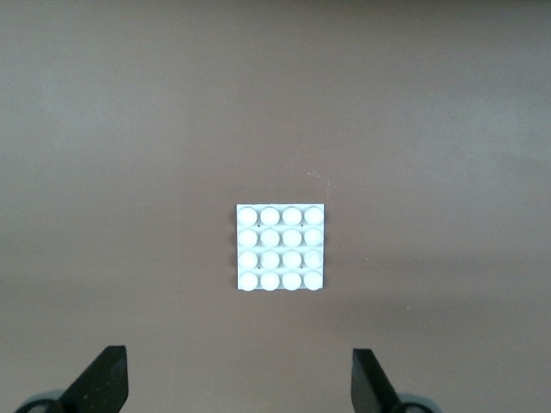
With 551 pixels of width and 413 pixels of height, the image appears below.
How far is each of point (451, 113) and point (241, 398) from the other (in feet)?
1.75

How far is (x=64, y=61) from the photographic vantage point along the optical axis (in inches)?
20.84

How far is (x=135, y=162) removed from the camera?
0.55 meters

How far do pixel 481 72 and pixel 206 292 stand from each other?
511 millimetres

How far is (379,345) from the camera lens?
590 mm

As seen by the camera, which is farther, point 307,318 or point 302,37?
point 307,318

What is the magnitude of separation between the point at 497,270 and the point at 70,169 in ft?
2.14

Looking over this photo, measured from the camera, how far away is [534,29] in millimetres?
551

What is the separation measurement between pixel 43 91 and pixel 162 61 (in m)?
0.17

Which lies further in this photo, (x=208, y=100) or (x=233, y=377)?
(x=233, y=377)

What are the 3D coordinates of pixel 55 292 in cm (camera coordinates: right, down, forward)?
(-33.0, 12.9, 56.2)

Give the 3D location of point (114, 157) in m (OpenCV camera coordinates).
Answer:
(-0.231, -0.070, 0.545)

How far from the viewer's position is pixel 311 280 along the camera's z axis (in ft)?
1.83

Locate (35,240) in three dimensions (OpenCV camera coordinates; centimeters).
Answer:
(-35.4, 5.0, 55.3)

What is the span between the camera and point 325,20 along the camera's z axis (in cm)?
53.8

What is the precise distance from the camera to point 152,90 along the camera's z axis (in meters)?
0.54

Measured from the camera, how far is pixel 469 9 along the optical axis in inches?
21.44

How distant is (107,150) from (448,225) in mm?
511

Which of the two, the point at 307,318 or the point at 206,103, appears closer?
the point at 206,103

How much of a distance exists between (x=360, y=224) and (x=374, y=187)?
2.26 inches

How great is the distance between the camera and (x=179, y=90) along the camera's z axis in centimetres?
54.0
